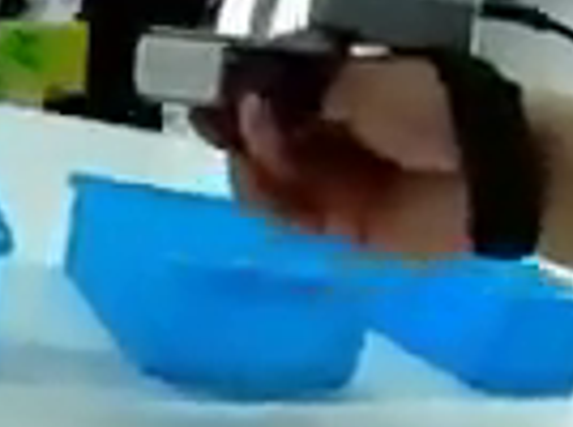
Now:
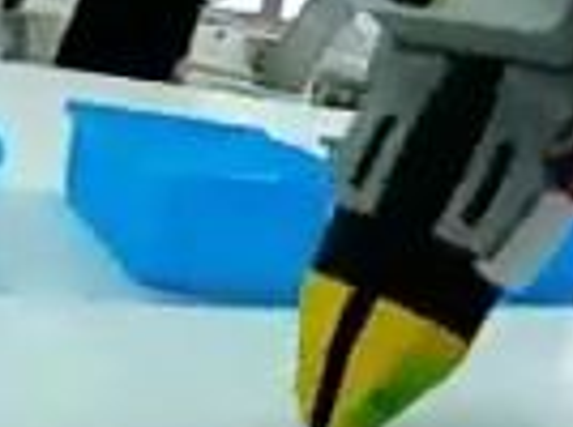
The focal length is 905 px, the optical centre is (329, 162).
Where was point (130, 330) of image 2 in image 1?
[133, 425]
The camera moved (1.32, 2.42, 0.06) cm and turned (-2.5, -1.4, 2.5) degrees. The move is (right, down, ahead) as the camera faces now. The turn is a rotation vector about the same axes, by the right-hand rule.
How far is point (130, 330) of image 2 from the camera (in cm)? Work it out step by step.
Match in image 1: (133, 425)
Lens distortion: too large to triangulate
Estimated depth ≈ 32.5 cm
